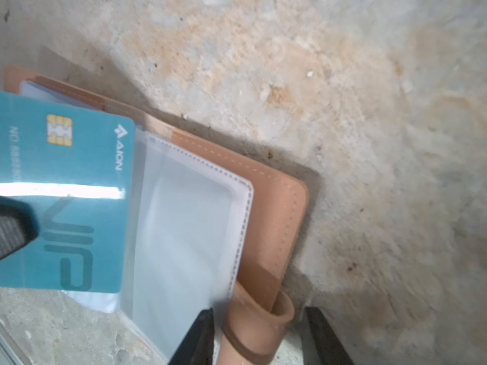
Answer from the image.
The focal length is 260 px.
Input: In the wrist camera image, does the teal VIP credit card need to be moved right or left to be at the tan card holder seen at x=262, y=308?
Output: right
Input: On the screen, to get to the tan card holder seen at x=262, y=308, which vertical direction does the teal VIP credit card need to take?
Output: down
